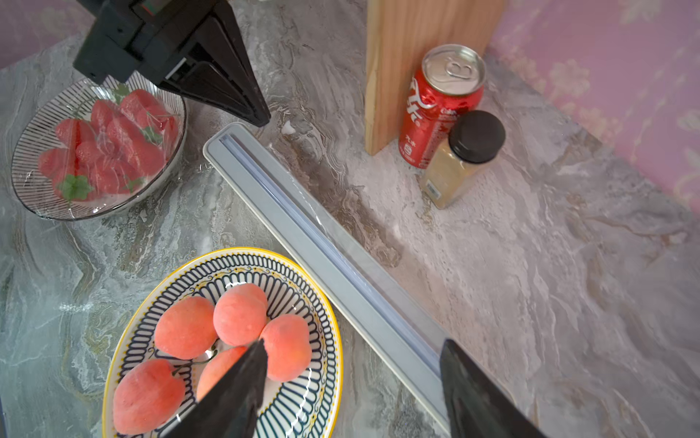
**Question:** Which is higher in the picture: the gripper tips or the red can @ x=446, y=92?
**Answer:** The red can @ x=446, y=92

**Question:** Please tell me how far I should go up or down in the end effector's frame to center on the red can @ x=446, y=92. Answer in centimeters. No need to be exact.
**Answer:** Up by 8 cm

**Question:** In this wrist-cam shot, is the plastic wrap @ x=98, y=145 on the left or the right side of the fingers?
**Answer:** Left

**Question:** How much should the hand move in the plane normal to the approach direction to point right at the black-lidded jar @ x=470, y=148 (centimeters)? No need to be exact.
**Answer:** Right by 10 cm, up by 4 cm

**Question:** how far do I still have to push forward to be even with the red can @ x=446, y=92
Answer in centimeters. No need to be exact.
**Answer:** 16 cm

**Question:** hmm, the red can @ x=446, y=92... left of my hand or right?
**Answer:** Right

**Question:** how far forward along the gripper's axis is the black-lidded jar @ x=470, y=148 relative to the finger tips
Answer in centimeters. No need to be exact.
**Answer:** 14 cm

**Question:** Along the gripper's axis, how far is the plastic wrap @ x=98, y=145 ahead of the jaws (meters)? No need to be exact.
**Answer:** 0.22 m

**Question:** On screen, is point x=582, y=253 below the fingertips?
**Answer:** No

